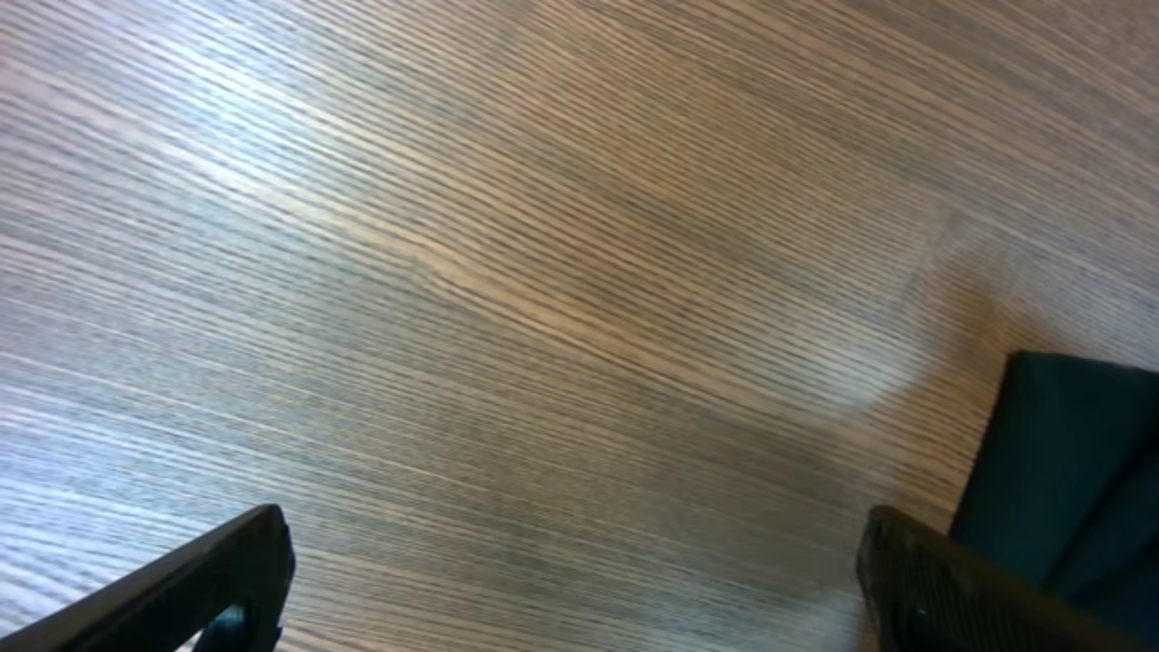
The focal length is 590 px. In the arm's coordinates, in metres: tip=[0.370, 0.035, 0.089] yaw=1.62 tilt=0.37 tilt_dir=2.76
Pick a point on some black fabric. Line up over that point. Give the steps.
Black fabric: at (1056, 517)
Where the gripper would land: (527, 392)
Error right in the picture: about 0.209 m
Error up in the picture: about -0.055 m
Picture right, in the arm's axes = (cos(yaw), sin(yaw)) = (cos(1.62), sin(1.62)) = (-0.049, 0.999)
Picture up, in the arm's axes = (-sin(yaw), cos(yaw)) = (-0.999, -0.049)
Move = error right * picture right + error up * picture up = 0.209 * (-0.049, 0.999) + (-0.055) * (-0.999, -0.049) = (0.045, 0.211) m
Goal = tip + move = (0.370, 0.035) + (0.045, 0.211) = (0.415, 0.246) m
Length of the move = sqrt(0.045^2 + 0.211^2) = 0.216 m
Lined up before moving (within 0.02 m)? 0.216 >= 0.02, so no
